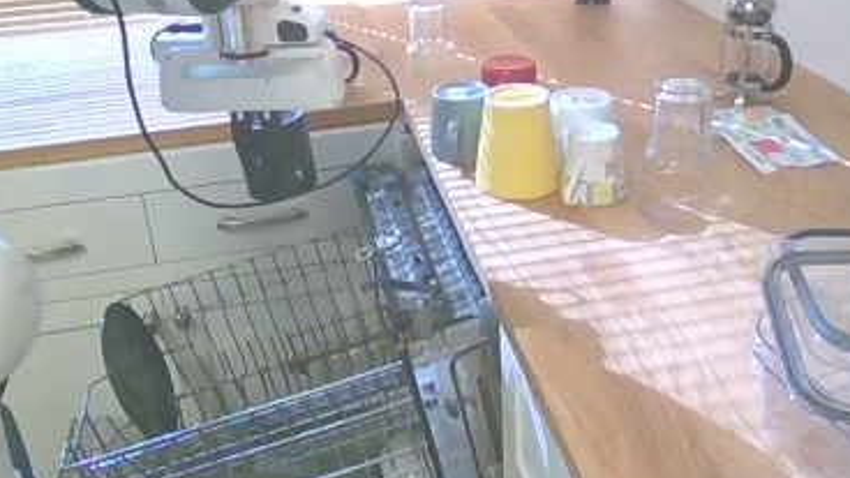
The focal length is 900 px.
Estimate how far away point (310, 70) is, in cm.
95.6
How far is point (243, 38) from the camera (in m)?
0.920
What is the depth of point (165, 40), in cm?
96.8
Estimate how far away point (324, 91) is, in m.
0.961
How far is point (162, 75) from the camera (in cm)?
96.8
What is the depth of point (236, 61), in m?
0.942
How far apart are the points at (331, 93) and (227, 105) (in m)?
0.117
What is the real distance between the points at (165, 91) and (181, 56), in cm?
4.6
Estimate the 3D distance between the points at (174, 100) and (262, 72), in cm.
10.4
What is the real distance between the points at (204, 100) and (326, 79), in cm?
13.9
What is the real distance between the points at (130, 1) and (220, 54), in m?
0.130
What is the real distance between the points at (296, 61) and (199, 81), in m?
0.110
